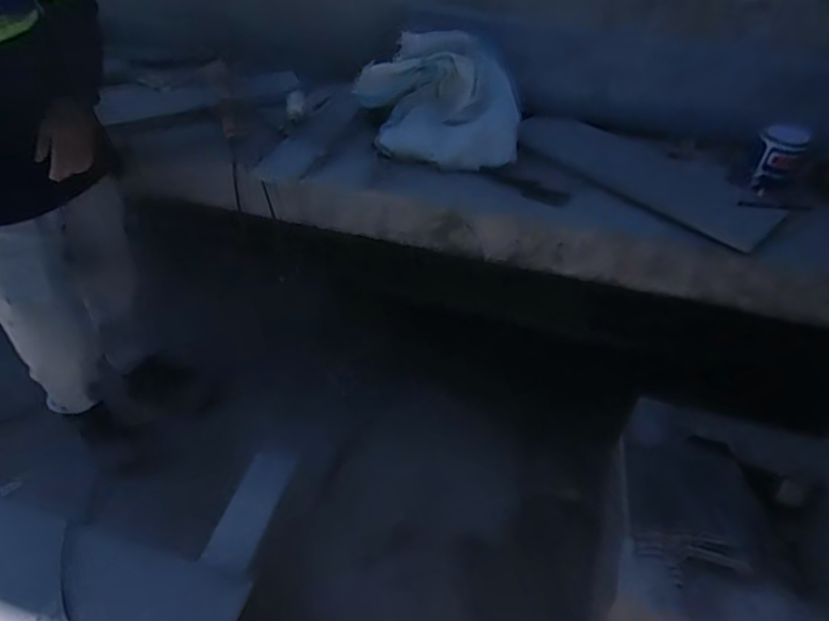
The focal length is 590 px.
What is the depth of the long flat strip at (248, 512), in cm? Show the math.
Edges: (281, 451), (220, 569)
True size ≈ 29.8 cm
Size in pixels = √((281 - 220)² + (569 - 451)²) = 133 px
Distance from the camera = focal length · true size / size in pixels = 590 · 29.8 / 133 = 132.2 cm
